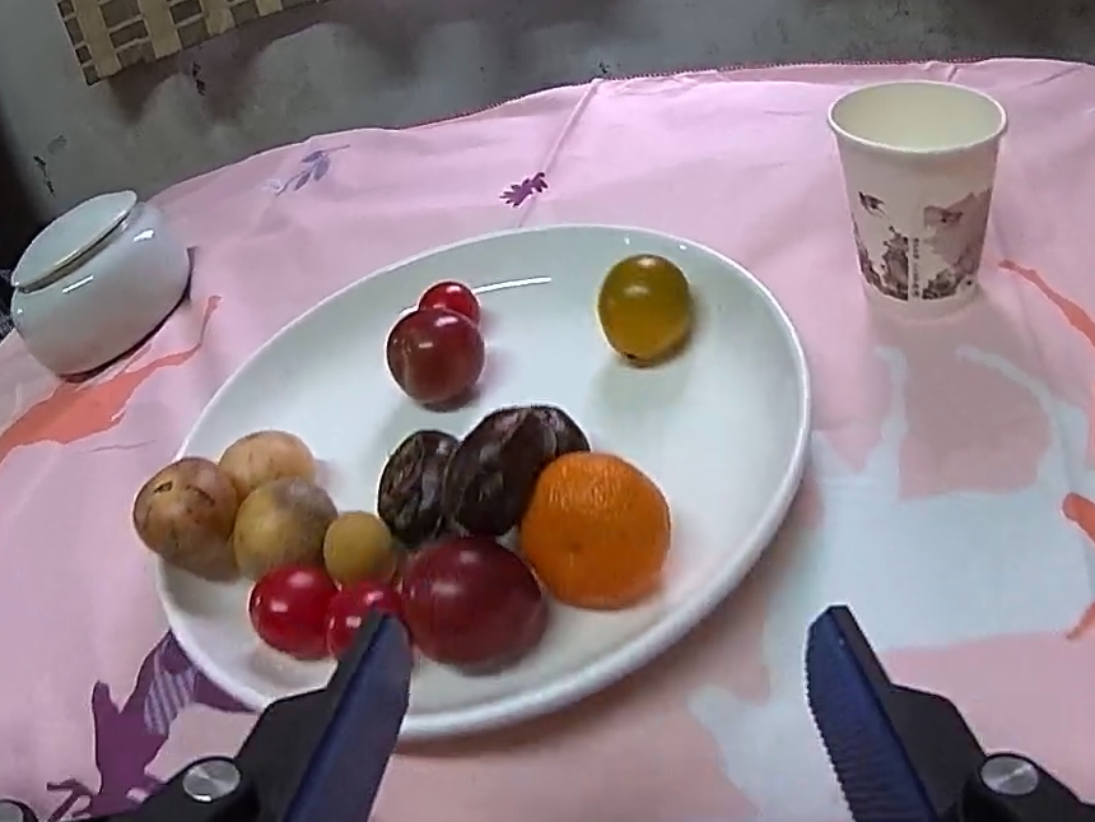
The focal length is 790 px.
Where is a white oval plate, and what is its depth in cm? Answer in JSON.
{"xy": [726, 486], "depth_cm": 26.0}
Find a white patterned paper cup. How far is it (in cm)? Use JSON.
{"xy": [917, 199], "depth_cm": 26.9}
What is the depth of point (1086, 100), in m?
0.405
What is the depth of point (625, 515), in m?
0.220
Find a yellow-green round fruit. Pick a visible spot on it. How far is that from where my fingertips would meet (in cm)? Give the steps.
Where the fingertips would meet: pixel (619, 641), depth ≈ 12.9 cm
Yellow-green round fruit: pixel (646, 307), depth ≈ 30.5 cm
Ahead = object depth - fingertip depth = 30.5 - 12.9 = 17.6 cm
Right of the fingertips ≈ 1.2 cm
Down from the fingertips ≈ -8.2 cm
Straight-line distance = √(ahead² + right² + down²) = √(17.6² + 1.2² + (-8.2)²) = 19.5 cm
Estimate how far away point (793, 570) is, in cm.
24.1
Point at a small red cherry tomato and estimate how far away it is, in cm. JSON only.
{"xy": [448, 298], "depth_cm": 34.6}
